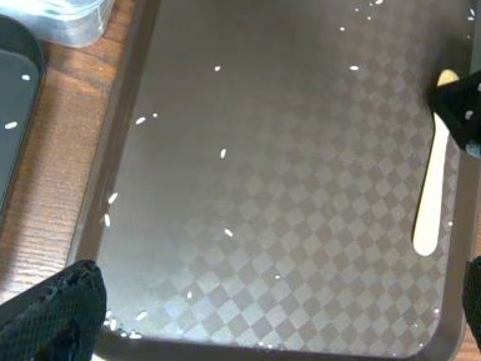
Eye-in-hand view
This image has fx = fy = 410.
So how far away from us is the dark brown serving tray at column 256, row 186 in this picture? Answer: 294 millimeters or so.
Identify whether the dark brown serving tray at column 256, row 186 is left or right of the gripper in the image. Answer: I'd say left.
